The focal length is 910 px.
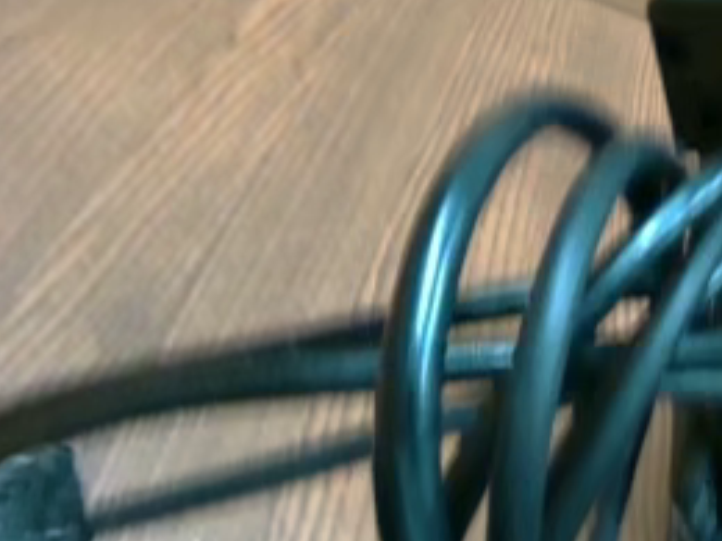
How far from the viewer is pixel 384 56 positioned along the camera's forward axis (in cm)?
71.5

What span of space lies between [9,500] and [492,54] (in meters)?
0.703

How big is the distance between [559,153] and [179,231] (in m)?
0.287

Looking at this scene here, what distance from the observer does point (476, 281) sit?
576 millimetres

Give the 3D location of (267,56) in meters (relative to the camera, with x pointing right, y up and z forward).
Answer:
(-0.067, 0.160, 0.686)

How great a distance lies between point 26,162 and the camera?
576 mm

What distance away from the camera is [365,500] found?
469 millimetres

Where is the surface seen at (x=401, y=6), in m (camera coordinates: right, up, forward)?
(0.035, 0.227, 0.768)

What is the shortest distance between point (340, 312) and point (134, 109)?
8.05 inches

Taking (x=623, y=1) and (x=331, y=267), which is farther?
(x=623, y=1)

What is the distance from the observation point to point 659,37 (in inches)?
6.31

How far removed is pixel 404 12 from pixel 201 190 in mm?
277

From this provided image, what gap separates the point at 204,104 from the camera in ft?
2.102

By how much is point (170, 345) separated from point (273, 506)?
106mm

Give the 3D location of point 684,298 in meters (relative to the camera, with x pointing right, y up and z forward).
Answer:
(0.037, -0.003, 0.101)

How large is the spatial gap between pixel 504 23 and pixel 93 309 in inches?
17.44

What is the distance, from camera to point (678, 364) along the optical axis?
0.341 ft

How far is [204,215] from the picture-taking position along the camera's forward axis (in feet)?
1.883

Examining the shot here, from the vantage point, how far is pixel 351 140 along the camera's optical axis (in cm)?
64.3
